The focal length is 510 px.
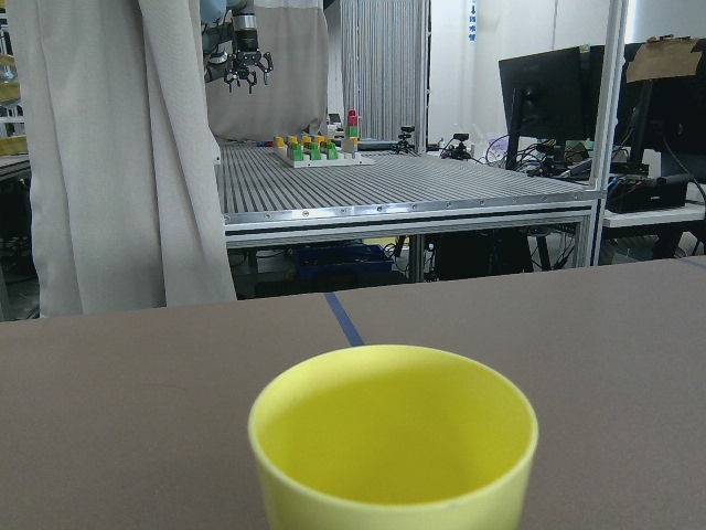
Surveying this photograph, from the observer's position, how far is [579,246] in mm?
1249

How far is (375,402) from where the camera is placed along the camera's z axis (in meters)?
0.184

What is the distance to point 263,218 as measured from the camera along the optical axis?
1.027 m

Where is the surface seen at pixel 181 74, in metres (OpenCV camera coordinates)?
(-0.285, -0.321, 0.850)

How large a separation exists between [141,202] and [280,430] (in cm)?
86.2

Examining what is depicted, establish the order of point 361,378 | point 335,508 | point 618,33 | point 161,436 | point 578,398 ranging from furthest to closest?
point 618,33
point 578,398
point 161,436
point 361,378
point 335,508

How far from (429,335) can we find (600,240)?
42.82 inches

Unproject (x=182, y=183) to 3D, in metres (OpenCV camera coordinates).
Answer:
(-0.303, -0.149, 0.911)

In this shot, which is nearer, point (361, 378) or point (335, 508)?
point (335, 508)

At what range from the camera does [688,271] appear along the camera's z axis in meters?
0.537

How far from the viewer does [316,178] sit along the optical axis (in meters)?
1.509

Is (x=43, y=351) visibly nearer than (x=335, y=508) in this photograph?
No

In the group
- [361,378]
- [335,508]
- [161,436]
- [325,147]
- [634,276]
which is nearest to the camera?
[335,508]

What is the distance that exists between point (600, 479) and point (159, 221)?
0.860 meters

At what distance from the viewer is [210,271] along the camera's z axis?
95.1cm

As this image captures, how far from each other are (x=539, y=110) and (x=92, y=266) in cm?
167.7

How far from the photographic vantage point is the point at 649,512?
21.8cm

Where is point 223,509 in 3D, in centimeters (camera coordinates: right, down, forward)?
(-5.7, 10.6, 22.6)

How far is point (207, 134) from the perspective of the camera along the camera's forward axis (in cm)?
90.3

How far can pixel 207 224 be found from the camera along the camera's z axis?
3.039 feet

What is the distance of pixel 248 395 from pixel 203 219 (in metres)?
0.659

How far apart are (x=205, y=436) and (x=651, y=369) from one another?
0.284 meters

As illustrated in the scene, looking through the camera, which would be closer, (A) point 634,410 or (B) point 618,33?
(A) point 634,410
